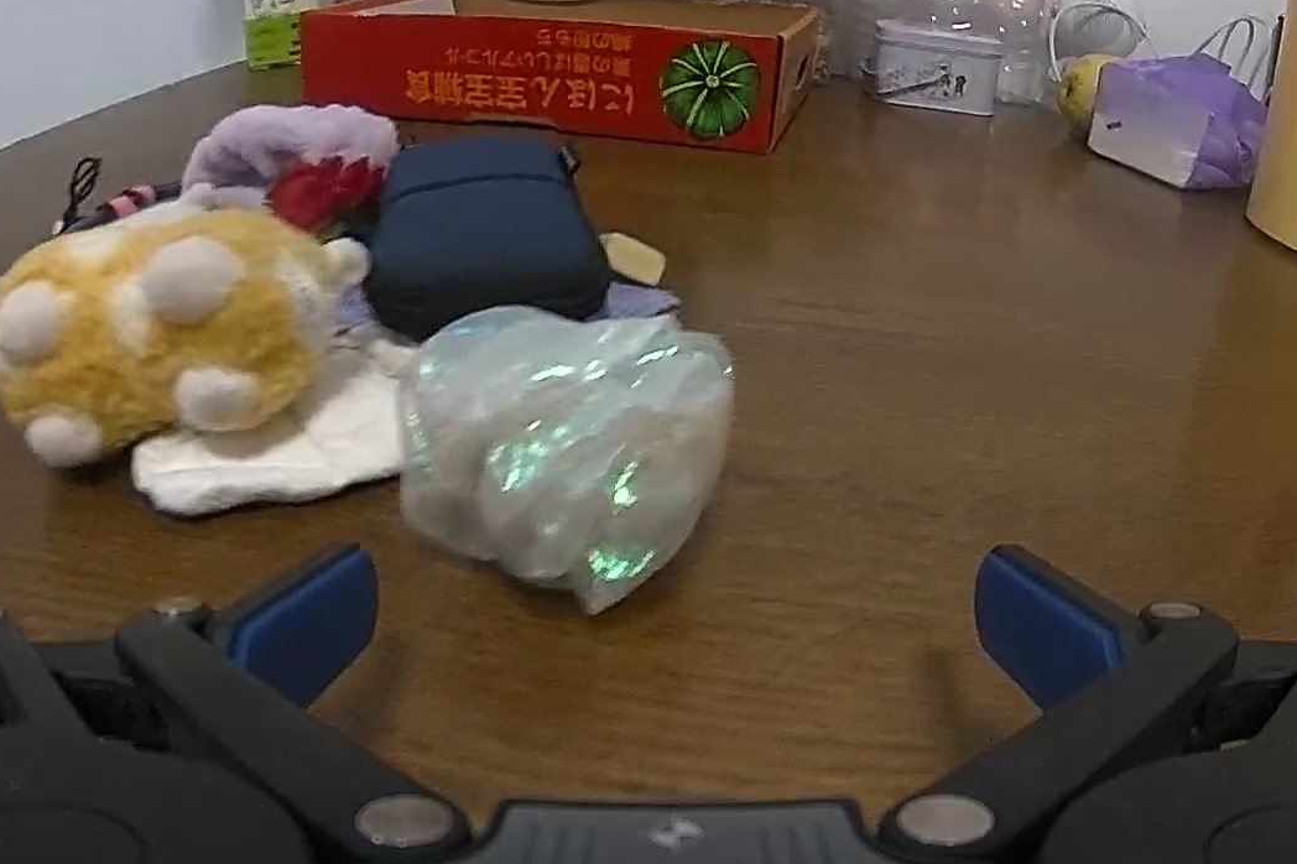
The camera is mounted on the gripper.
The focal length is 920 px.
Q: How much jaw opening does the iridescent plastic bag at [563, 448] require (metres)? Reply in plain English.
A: For the iridescent plastic bag at [563, 448], the width is 0.062 metres.
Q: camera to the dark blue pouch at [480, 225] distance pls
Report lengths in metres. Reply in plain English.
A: The dark blue pouch at [480, 225] is at a depth of 0.268 metres.
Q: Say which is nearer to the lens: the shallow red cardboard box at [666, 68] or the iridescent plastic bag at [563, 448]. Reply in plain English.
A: Of the shallow red cardboard box at [666, 68] and the iridescent plastic bag at [563, 448], the lower depth value goes to the iridescent plastic bag.
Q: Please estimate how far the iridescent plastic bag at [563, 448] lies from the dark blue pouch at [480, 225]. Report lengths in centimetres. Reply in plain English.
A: As the crow flies, the iridescent plastic bag at [563, 448] to the dark blue pouch at [480, 225] is 12.4 centimetres.
